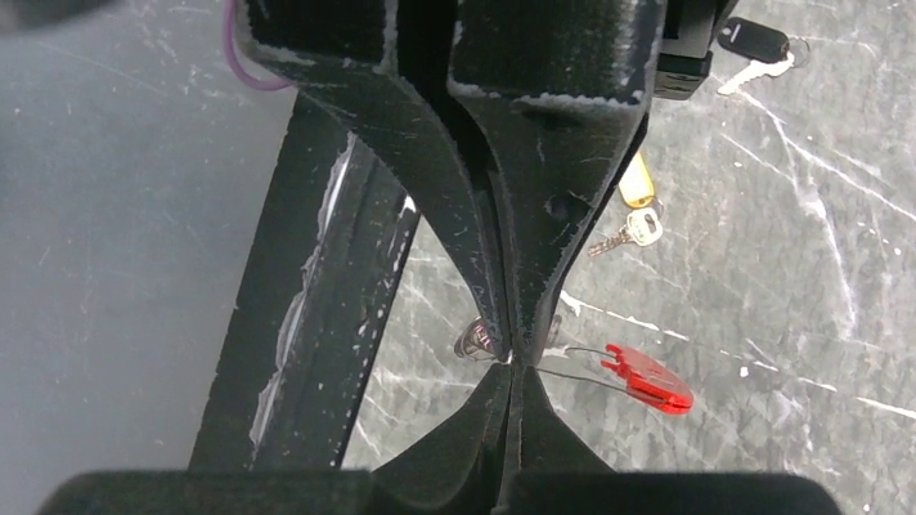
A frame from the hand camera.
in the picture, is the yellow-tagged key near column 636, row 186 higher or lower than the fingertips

higher

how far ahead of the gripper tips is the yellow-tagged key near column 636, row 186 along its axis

9.1 in

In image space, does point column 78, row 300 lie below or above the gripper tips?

above

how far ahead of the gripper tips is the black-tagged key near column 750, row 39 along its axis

11.9 in

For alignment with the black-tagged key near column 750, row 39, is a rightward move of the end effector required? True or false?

true

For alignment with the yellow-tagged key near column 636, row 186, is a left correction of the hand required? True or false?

false

